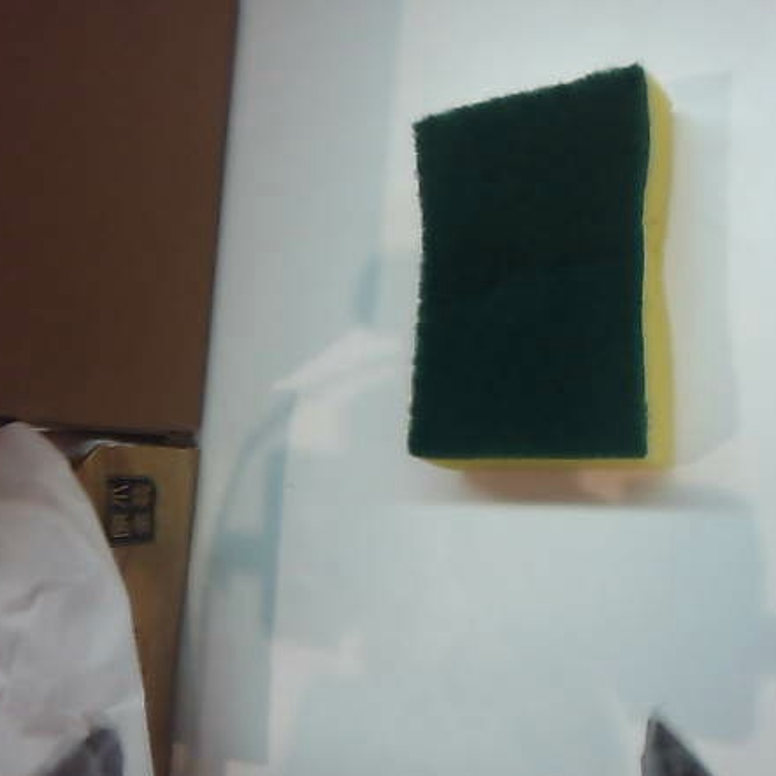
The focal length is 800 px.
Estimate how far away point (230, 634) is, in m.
0.295
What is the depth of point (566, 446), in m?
0.206
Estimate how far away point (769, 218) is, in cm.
21.5
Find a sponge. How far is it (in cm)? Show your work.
Position in the image: (541, 262)
Edges: (540, 88), (540, 466)
Apparent span = 466 − 88 = 378 px
True span ≈ 10.4 cm
Depth = focal length × true span ÷ apparent span = 800 × 10.4 ÷ 378 = 22.0 cm
